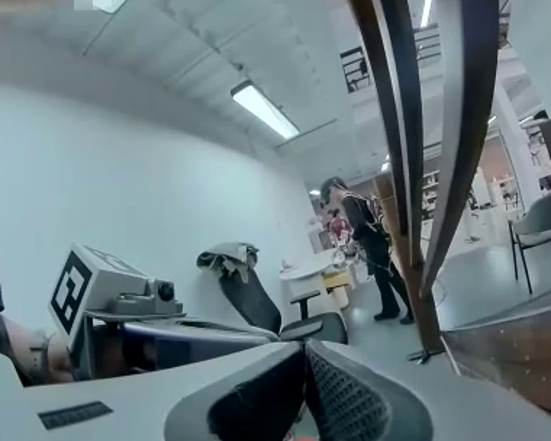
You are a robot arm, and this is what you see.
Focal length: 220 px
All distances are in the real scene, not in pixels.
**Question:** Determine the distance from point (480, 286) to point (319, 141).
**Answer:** 322.4 cm

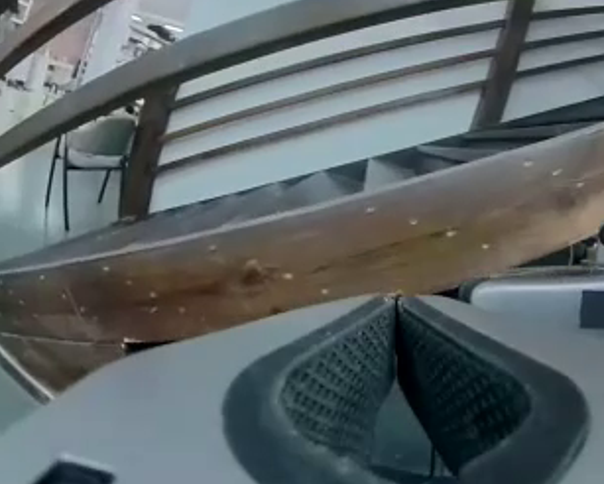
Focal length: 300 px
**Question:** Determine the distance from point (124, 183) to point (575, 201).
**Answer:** 243.9 cm

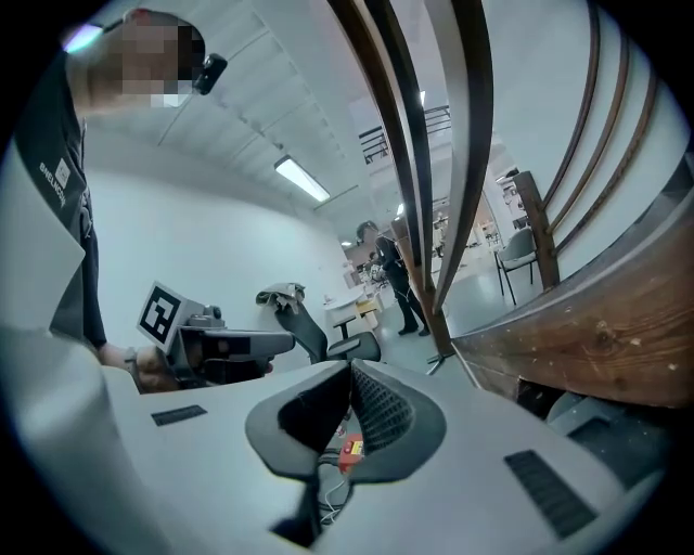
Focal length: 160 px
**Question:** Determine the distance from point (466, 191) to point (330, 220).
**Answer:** 447.3 cm

